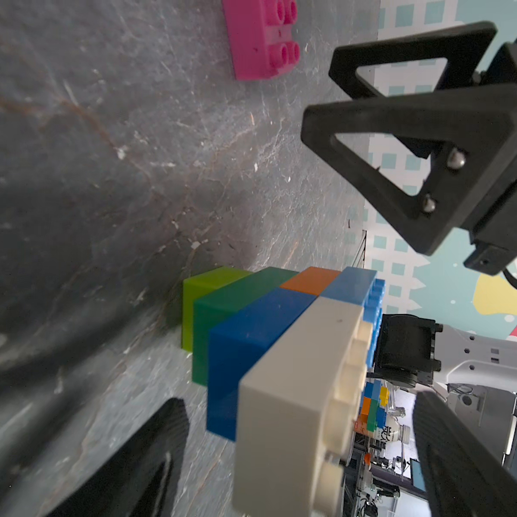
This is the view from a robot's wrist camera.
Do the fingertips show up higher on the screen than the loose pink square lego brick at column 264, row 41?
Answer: no
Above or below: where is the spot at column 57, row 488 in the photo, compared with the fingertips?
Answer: below
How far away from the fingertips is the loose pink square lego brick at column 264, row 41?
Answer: 5.7 inches
